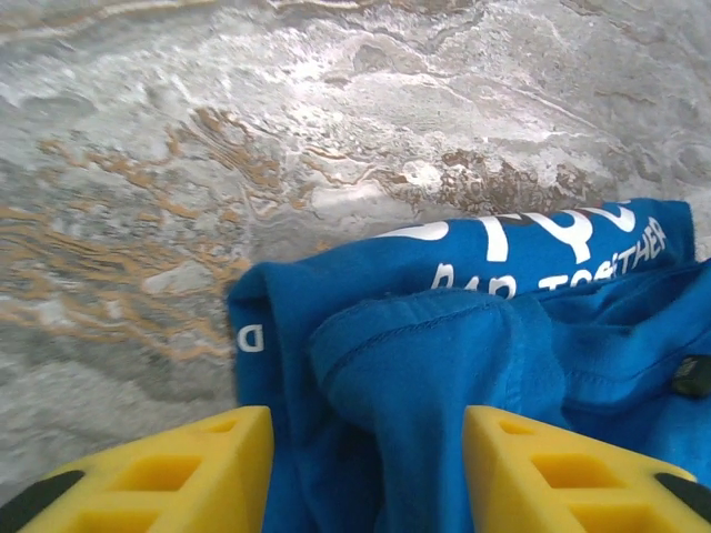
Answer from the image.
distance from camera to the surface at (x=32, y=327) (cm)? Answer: 9.7
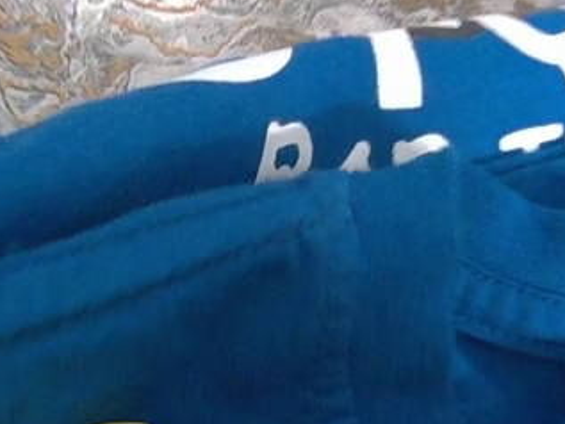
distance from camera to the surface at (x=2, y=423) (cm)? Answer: 8.8
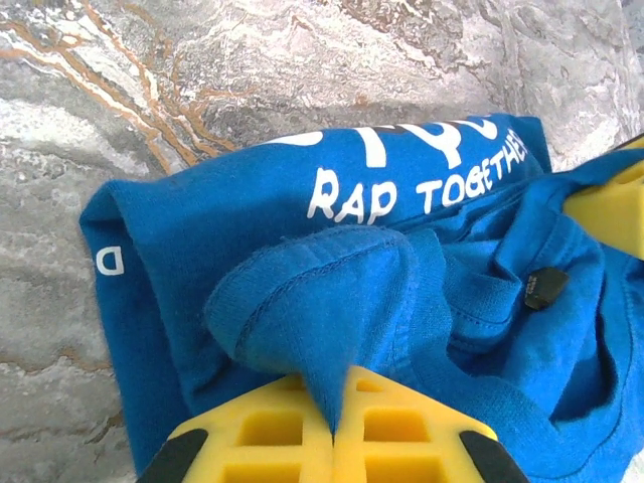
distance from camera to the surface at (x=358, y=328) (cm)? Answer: 8.8
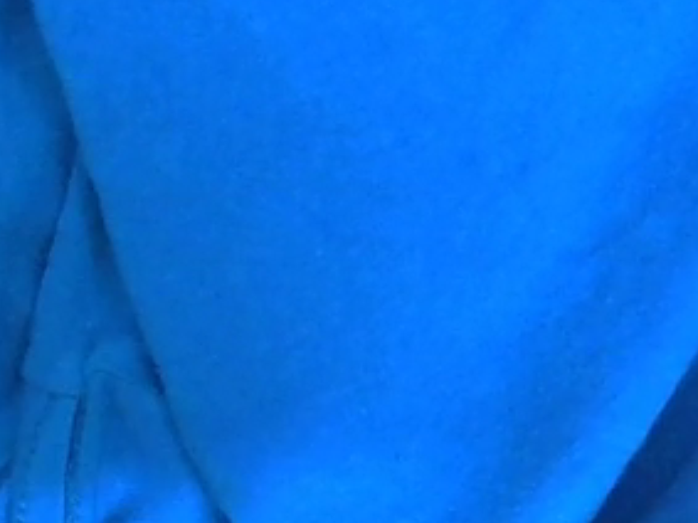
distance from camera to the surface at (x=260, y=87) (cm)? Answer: 14.6
